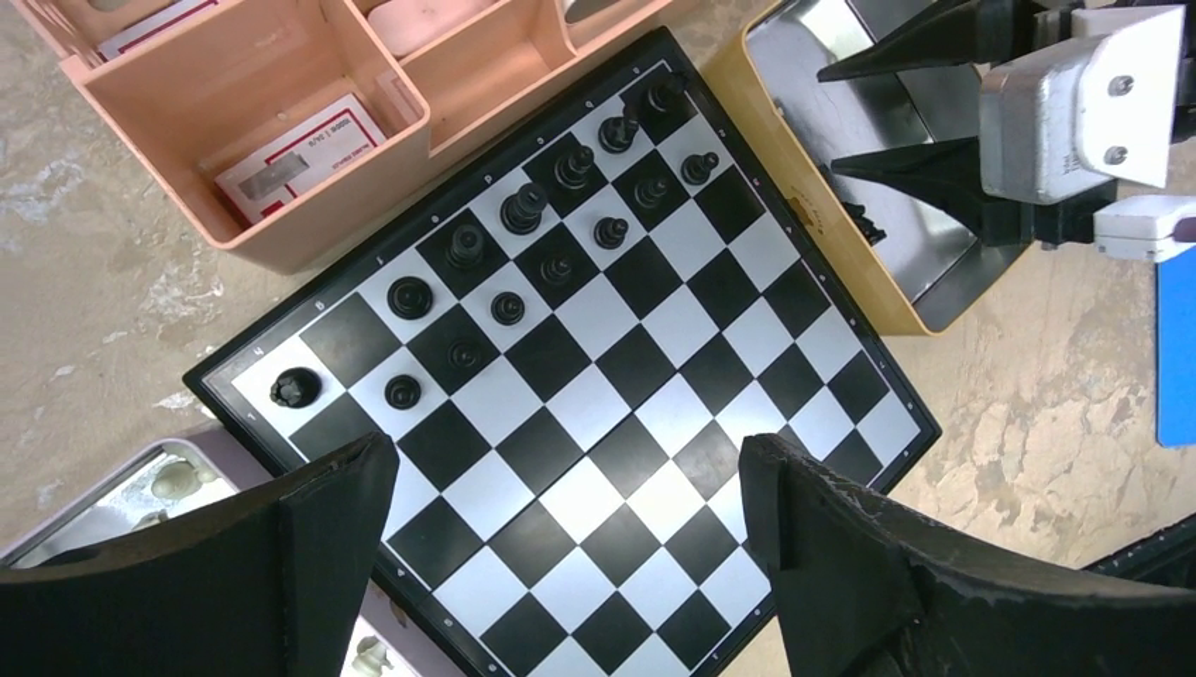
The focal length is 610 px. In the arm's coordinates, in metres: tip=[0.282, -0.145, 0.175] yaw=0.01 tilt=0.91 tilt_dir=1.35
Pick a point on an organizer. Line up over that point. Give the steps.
Organizer: at (200, 95)
Going straight down, the gripper lands at: (504, 410)
Offset right in the picture: about -0.117 m
Offset up in the picture: about 0.120 m
Picture right, in the arm's axes = (cos(yaw), sin(yaw)) = (cos(0.01), sin(0.01)) = (1.000, 0.010)
Picture up, in the arm's axes = (-sin(yaw), cos(yaw)) = (-0.010, 1.000)
Move = offset right * picture right + offset up * picture up = -0.117 * (1.000, 0.010) + 0.120 * (-0.010, 1.000) = (-0.118, 0.119) m
Goal = tip + move = (0.282, -0.145) + (-0.118, 0.119) = (0.164, -0.026) m
Length of the move = sqrt((-0.118)^2 + 0.119^2) = 0.168 m
Already lined up (within 0.02 m)? 0.168 >= 0.02, so no
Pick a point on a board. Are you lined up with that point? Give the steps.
Board: at (566, 564)
Going straight down, the gripper lands at: (504, 410)
Offset right in the picture: about 0.031 m
Offset up in the picture: about -0.075 m
Picture right, in the arm's axes = (cos(yaw), sin(yaw)) = (cos(0.01), sin(0.01)) = (1.000, 0.010)
Picture up, in the arm's axes = (-sin(yaw), cos(yaw)) = (-0.010, 1.000)
Move = offset right * picture right + offset up * picture up = 0.031 * (1.000, 0.010) + (-0.075) * (-0.010, 1.000) = (0.032, -0.075) m
Goal = tip + move = (0.282, -0.145) + (0.032, -0.075) = (0.314, -0.220) m
Length of the move = sqrt(0.032^2 + (-0.075)^2) = 0.082 m
Lined up (within 0.02 m)? 0.082 >= 0.02, so no
